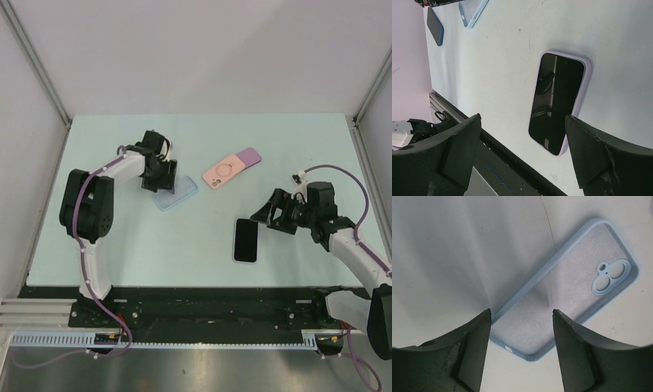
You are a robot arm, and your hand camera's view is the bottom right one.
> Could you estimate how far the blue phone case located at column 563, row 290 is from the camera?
155 mm
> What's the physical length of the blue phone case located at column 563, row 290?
159 mm
